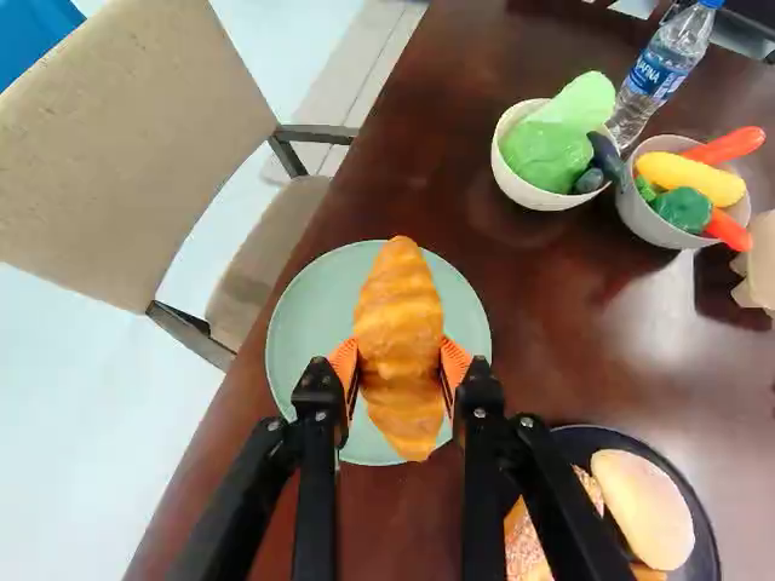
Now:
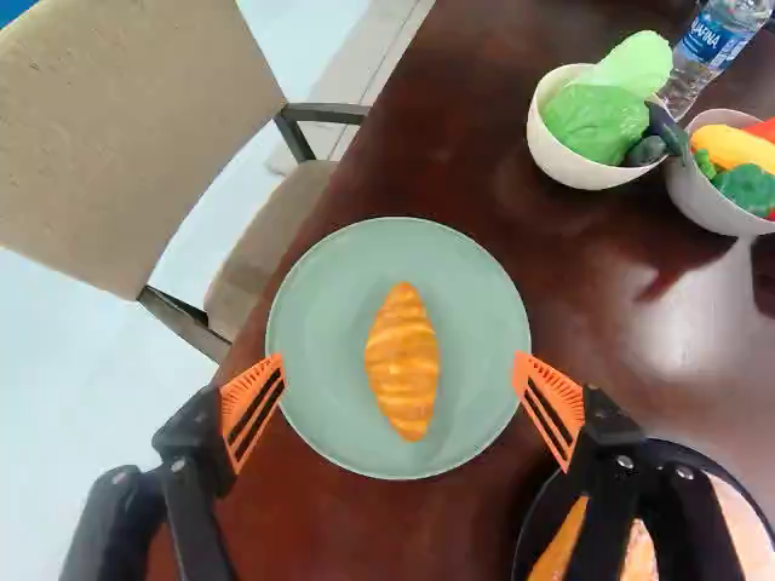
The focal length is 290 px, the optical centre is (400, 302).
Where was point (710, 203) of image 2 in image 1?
[649, 222]
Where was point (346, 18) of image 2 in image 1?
[335, 29]
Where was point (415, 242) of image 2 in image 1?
hidden
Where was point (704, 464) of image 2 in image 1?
[640, 446]
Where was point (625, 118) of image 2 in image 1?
[570, 153]
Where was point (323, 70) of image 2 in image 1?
[313, 81]
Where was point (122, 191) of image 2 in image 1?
[131, 216]
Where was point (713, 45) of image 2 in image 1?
[655, 80]
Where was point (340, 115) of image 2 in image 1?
[329, 137]
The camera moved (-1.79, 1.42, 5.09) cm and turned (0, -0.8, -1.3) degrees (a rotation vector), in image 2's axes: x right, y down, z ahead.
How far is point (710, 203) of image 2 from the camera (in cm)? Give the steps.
Match in image 1: (649, 222)
Lens distortion: too large to triangulate
Depth ≈ 31.4 cm
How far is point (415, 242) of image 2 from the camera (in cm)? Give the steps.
Match in image 1: hidden, so can't triangulate
Depth ≈ 32.8 cm
